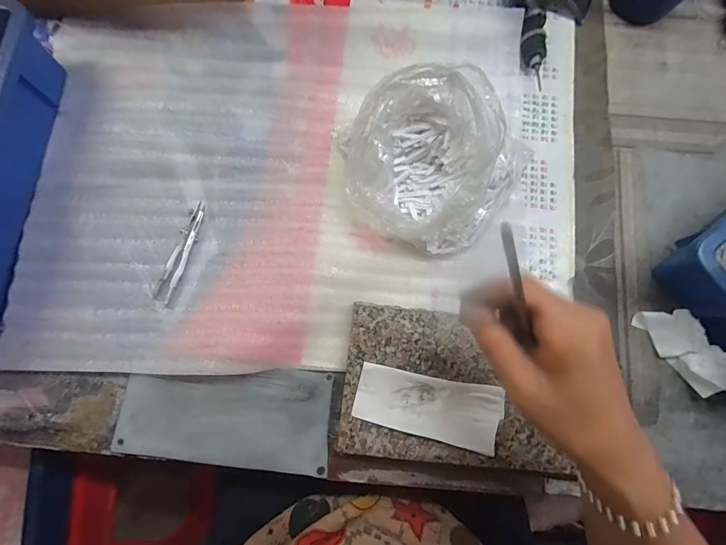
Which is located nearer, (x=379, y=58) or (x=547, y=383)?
(x=547, y=383)

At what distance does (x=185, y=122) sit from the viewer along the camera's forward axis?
385 mm

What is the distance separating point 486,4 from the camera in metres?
0.436

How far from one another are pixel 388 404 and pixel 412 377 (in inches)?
1.32

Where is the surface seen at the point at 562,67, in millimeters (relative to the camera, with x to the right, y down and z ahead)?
(241, -247, 422)

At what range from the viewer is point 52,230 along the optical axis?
378 millimetres

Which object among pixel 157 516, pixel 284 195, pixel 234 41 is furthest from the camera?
pixel 157 516

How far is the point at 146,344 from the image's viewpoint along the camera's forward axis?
0.349 meters

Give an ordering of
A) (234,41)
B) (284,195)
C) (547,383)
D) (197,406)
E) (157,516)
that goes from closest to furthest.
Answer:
(547,383) < (197,406) < (284,195) < (234,41) < (157,516)

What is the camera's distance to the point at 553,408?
0.193 metres

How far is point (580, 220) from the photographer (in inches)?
15.22

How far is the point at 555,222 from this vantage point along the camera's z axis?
15.14 inches

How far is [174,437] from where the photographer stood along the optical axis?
333mm

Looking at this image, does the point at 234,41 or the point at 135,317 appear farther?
the point at 234,41

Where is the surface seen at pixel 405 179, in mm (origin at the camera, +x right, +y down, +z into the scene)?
(46, -100, 376)

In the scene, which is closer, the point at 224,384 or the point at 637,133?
the point at 224,384

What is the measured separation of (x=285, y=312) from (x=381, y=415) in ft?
0.432

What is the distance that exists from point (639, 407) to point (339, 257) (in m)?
0.334

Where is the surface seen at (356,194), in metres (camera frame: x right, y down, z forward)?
(-0.007, -0.074, 0.335)

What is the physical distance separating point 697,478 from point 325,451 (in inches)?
14.35

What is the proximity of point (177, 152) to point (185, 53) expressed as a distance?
0.421 ft

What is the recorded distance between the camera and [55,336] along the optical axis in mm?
349

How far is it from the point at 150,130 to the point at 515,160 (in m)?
0.397
